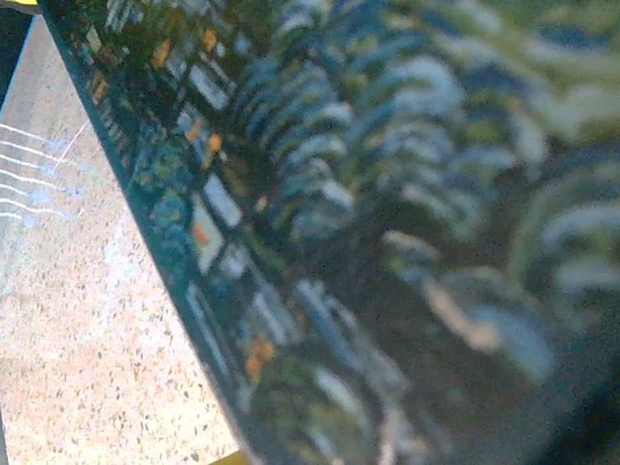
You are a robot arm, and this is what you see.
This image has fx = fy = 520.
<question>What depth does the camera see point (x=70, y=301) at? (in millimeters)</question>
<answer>269 millimeters</answer>
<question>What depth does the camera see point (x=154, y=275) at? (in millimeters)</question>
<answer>208 millimeters</answer>
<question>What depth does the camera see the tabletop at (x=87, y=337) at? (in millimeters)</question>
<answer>242 millimeters</answer>
